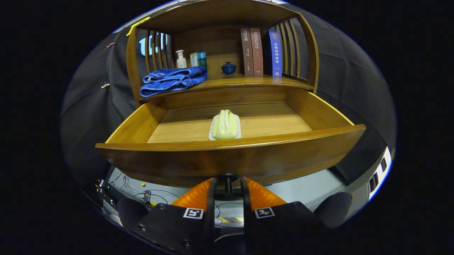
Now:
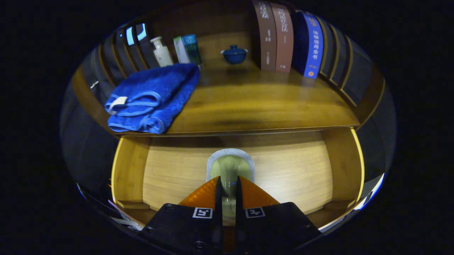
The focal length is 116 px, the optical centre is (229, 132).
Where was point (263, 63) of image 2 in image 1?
[245, 71]
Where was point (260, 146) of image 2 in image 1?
[247, 116]
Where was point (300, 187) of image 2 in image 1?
hidden
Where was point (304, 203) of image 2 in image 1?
hidden
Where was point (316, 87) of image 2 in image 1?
[281, 78]
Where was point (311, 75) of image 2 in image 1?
[277, 75]
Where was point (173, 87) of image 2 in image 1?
[196, 72]
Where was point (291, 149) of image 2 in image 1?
[272, 117]
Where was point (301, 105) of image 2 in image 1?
[267, 81]
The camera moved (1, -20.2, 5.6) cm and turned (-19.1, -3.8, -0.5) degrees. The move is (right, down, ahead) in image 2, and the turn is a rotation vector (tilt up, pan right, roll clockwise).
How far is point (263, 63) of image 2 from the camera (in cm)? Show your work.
Same point in image 1: (245, 71)
Lens distortion: too large to triangulate
Estimated depth: about 21.6 cm
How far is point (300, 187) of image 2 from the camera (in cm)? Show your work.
Same point in image 1: hidden, so can't triangulate
Estimated depth: about 19.1 cm
